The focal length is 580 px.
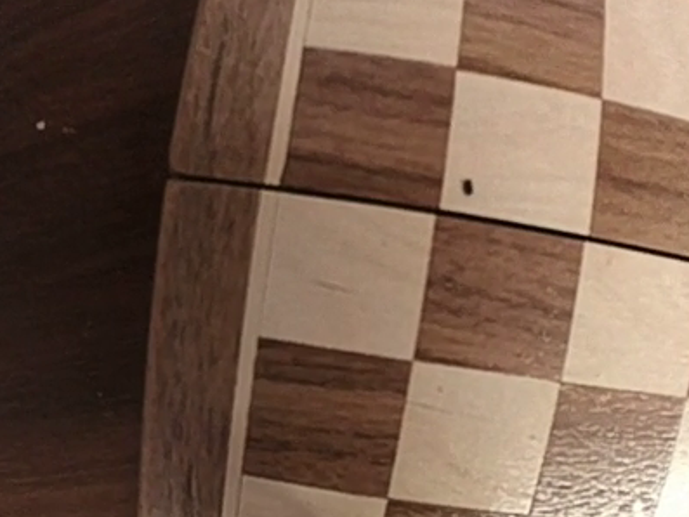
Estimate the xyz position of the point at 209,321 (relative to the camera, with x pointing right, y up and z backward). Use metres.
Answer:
(-0.027, -0.013, -0.114)

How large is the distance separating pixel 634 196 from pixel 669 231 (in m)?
0.011

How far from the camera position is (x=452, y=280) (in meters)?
0.112

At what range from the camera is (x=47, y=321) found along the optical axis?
14.2 centimetres

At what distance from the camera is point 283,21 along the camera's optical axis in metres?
0.113

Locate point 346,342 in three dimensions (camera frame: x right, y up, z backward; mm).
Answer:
(0, -16, -113)

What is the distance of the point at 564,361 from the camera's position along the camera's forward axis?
11.1cm

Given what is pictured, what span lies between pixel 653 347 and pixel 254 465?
0.285ft

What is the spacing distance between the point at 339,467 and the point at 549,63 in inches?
3.65

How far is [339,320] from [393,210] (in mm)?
23

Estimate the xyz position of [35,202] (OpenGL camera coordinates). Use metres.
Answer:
(-0.083, 0.016, -0.142)

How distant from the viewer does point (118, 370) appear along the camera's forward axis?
0.464 feet

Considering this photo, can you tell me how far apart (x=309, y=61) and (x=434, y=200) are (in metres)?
0.037

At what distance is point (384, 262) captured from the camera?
11.2 cm

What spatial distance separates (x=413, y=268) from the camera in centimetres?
11.2

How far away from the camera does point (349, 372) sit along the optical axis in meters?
0.113

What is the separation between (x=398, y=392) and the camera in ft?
0.369

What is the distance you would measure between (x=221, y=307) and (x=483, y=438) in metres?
0.059
